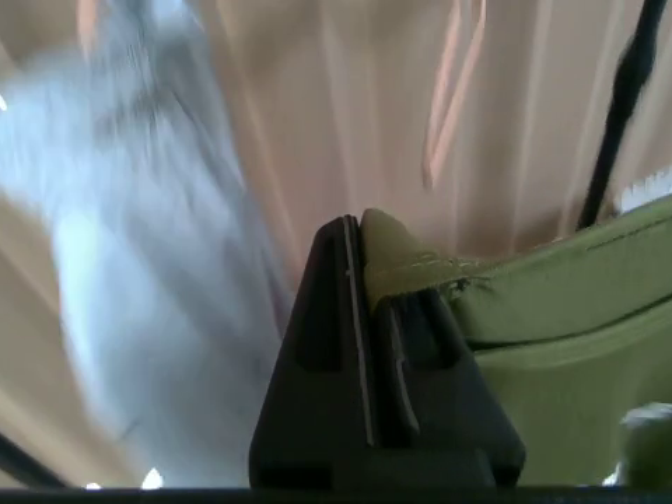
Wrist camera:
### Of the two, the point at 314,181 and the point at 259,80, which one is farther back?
the point at 314,181

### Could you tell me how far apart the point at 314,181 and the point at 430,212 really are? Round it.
24 centimetres

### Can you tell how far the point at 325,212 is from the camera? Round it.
67 centimetres

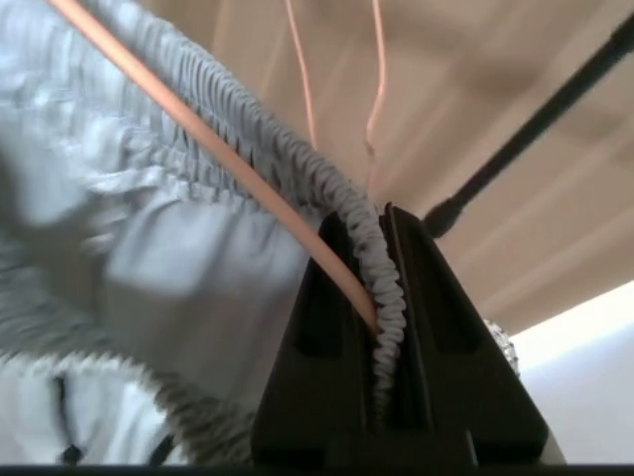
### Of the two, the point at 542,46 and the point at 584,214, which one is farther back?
the point at 584,214

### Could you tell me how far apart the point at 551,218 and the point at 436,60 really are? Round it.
50 centimetres

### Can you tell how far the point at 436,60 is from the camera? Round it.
60 centimetres

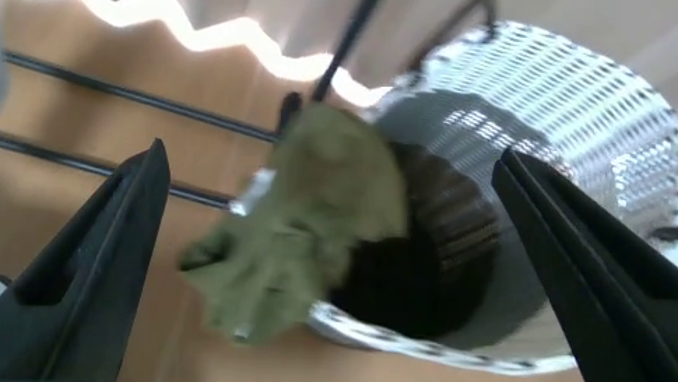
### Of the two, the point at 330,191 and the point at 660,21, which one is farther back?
the point at 660,21

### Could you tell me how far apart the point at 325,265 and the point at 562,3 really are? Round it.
65 centimetres

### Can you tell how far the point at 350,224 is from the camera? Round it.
37 centimetres

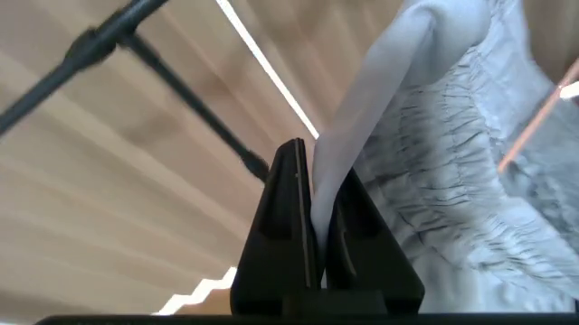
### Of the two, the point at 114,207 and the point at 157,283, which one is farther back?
the point at 157,283

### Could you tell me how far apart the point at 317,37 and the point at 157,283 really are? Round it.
97 centimetres

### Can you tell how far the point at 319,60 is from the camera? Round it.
62 centimetres

